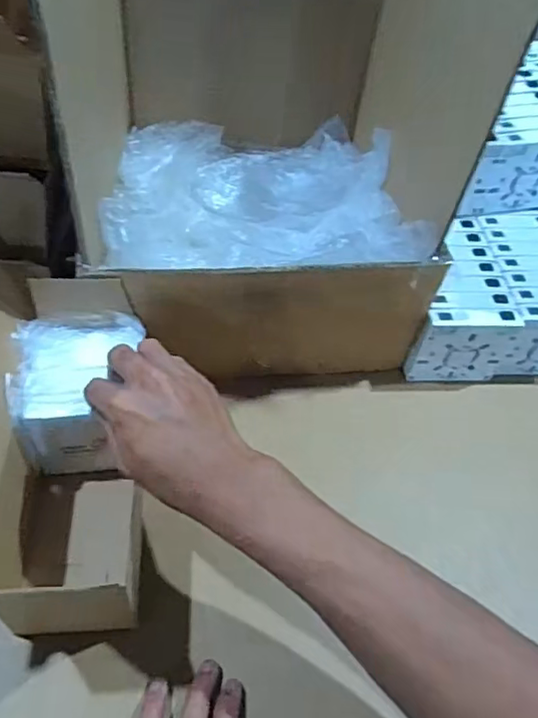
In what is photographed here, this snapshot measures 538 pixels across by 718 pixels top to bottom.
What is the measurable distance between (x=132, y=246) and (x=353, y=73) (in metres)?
0.333

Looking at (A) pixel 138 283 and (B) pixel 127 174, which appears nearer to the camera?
(A) pixel 138 283

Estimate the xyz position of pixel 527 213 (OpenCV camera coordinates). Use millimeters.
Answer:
(277, -158, 644)

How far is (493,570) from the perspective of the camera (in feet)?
1.780

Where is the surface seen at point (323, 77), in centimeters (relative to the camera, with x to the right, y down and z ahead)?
(6.1, -32.0, 65.1)

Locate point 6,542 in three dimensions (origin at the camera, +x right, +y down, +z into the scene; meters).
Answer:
(-0.188, 0.130, 0.418)

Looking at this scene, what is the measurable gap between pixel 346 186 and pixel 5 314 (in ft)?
1.228

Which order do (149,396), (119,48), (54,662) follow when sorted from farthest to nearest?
(119,48)
(54,662)
(149,396)

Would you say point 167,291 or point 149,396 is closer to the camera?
point 149,396

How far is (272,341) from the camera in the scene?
0.556 metres

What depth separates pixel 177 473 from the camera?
14.17 inches

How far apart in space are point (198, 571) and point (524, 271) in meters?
0.414

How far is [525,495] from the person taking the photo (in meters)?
0.572

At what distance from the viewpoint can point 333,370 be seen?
0.601 meters

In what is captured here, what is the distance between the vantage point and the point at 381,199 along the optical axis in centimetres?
58.2

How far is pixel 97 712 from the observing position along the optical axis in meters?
0.408

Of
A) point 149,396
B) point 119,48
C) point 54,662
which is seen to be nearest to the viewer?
point 149,396

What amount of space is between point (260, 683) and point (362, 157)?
502 mm

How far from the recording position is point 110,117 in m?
0.541

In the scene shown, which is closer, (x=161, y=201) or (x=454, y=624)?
(x=454, y=624)

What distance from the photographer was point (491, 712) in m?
0.314

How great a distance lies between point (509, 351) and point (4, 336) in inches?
18.16

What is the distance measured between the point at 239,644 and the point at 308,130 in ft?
1.811
